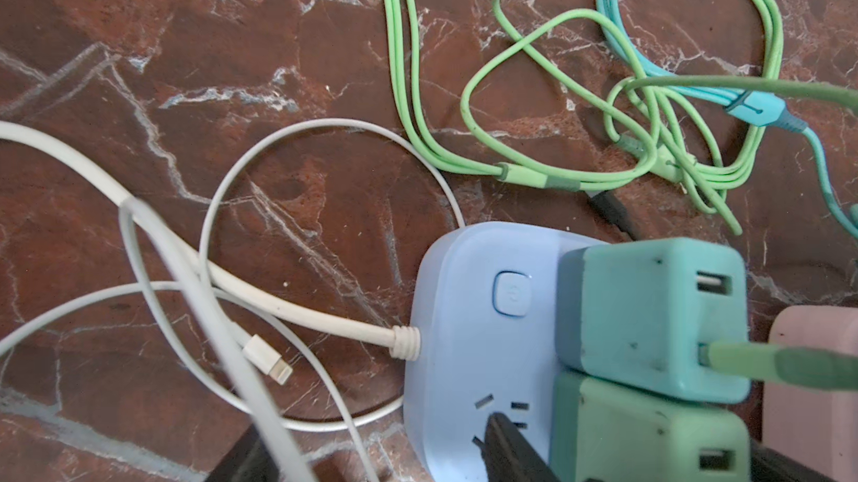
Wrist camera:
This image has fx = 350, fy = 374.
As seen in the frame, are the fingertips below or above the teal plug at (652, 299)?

In the frame, the fingertips are below the teal plug at (652, 299).

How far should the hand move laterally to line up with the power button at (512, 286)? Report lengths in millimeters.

Probably 50 mm right.

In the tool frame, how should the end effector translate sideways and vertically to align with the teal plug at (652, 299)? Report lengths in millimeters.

Go 77 mm right and 28 mm up.

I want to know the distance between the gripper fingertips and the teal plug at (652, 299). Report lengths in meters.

It measures 0.084 m.

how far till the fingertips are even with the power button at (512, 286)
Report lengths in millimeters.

Roughly 49 mm ahead of the tips.

